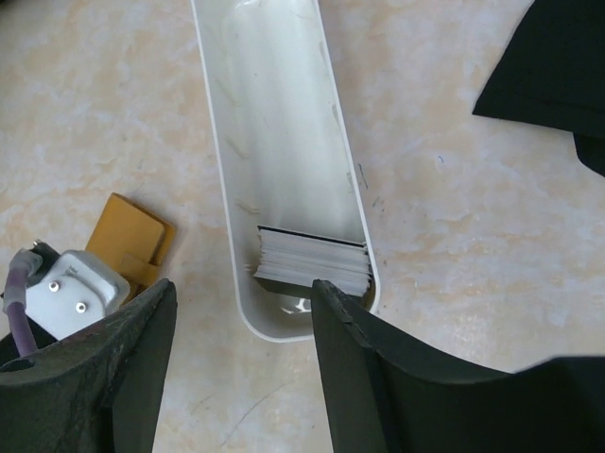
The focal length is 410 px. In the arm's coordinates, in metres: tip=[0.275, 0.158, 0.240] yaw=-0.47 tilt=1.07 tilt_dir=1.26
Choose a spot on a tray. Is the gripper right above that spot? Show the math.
Tray: at (270, 57)
Where the gripper would land: (320, 295)
Gap right in the picture ≈ -0.041 m
Gap up in the picture ≈ 0.233 m
Picture right, in the arm's axes = (cos(yaw), sin(yaw)) = (cos(-0.47), sin(-0.47)) = (0.892, -0.453)
Picture up, in the arm's axes = (-sin(yaw), cos(yaw)) = (0.453, 0.892)
Move = gap right * picture right + gap up * picture up = -0.041 * (0.892, -0.453) + 0.233 * (0.453, 0.892) = (0.069, 0.226) m
Goal = tip + move = (0.275, 0.158) + (0.069, 0.226) = (0.344, 0.384) m
Distance to move = sqrt(0.069^2 + 0.226^2) = 0.236 m
Lined up (within 0.02 m)? 0.236 >= 0.02, so no
